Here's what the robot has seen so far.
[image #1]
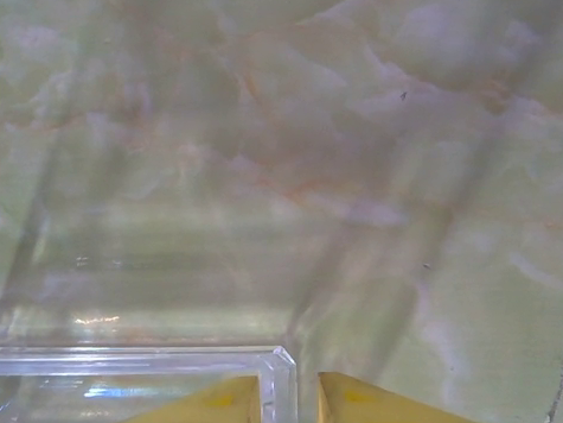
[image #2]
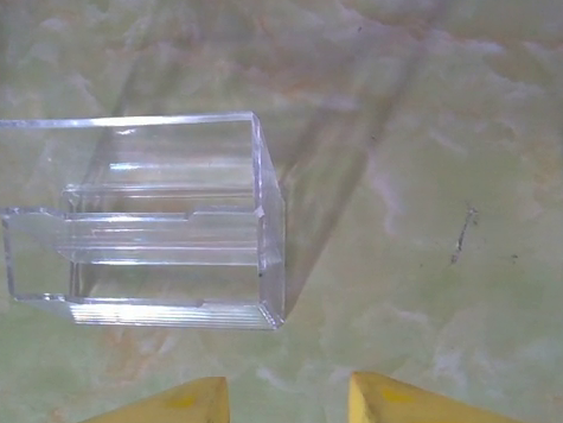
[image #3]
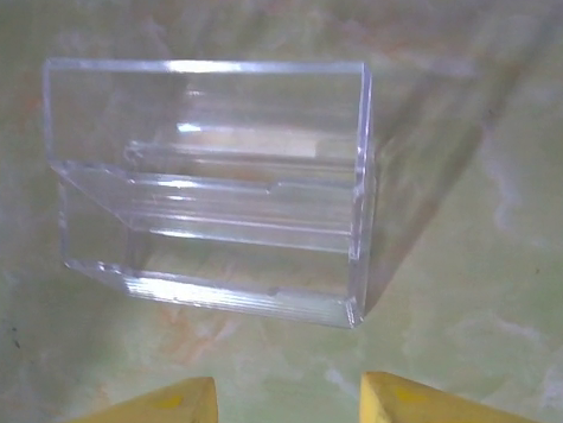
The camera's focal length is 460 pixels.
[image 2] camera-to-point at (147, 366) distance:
21.8cm
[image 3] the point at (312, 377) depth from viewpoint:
18.6cm
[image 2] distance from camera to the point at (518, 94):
20.5cm
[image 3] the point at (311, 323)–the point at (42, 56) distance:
17.7cm
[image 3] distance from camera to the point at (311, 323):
18.6cm
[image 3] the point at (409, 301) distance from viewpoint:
17.8cm
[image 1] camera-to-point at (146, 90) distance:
14.3cm
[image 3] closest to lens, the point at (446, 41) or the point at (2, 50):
The point at (446, 41)
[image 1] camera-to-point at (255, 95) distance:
14.1cm
